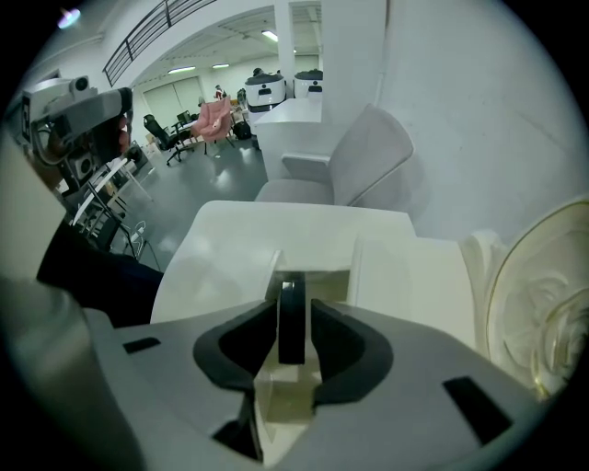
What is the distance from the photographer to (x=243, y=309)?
8.3 cm

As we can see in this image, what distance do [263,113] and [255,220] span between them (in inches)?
85.19

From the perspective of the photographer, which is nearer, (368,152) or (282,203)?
(282,203)

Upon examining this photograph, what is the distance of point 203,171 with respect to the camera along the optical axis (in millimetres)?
1928

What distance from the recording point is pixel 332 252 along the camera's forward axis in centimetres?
20.9

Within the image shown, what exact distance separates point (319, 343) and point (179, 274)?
0.234 meters

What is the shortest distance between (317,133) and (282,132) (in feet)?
0.610

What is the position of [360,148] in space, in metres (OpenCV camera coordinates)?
(0.220, -0.282, 0.393)

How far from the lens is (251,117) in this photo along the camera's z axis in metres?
1.641

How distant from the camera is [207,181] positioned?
1.770m

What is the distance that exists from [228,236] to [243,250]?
42mm

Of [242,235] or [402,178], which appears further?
[402,178]

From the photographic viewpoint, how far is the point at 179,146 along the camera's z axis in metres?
2.555

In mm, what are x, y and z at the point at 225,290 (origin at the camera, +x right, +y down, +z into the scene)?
(-97, 81, 180)

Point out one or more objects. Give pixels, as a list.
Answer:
- open drawer (307, 269)

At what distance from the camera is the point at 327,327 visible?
3.20 inches

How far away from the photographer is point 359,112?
18.97 inches

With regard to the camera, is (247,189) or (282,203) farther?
(247,189)
